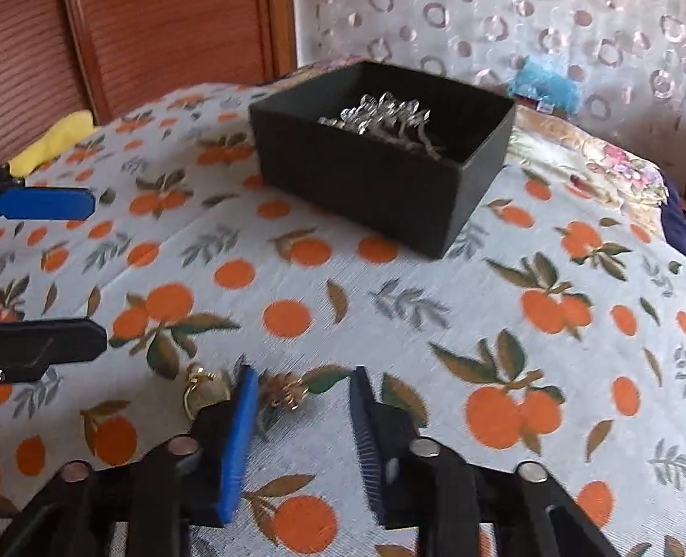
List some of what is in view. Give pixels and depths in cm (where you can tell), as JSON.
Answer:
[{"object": "ring", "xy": [202, 392]}, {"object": "cloth", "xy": [570, 421], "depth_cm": 12.5}, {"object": "black box", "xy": [364, 184], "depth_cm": 18.0}, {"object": "hair comb", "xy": [381, 117], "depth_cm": 22.8}]

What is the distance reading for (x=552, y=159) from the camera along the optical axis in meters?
0.899

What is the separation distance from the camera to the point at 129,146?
288mm

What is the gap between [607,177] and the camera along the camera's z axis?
86.5 cm

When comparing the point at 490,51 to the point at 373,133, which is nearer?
the point at 373,133

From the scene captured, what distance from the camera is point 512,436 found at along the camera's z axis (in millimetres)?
123

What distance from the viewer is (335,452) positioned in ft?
0.395

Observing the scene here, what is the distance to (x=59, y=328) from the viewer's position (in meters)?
0.084

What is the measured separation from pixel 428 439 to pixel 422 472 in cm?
1.0

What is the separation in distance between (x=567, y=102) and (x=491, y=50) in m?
0.483

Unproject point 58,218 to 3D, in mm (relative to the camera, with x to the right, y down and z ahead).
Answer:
(-150, -34, 148)

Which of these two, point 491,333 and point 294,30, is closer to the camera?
point 491,333

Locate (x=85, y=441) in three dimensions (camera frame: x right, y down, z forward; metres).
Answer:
(-0.107, 0.069, 0.113)

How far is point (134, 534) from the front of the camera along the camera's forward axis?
0.151 ft

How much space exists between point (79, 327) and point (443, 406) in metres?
0.132

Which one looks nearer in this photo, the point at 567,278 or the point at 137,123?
the point at 567,278

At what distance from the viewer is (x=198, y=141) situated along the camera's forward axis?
0.918 ft

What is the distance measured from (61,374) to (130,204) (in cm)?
13.5
